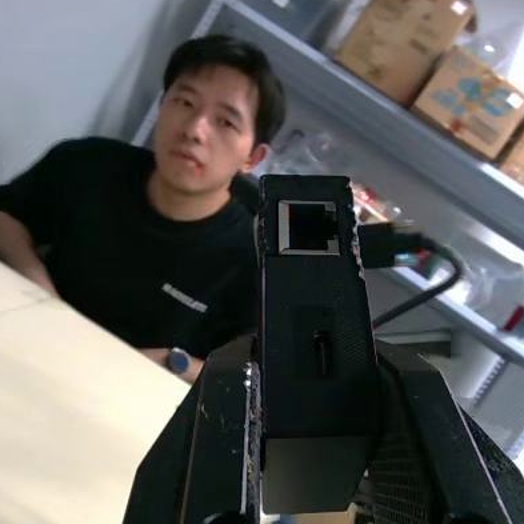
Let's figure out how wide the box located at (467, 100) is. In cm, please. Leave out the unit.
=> 25.9
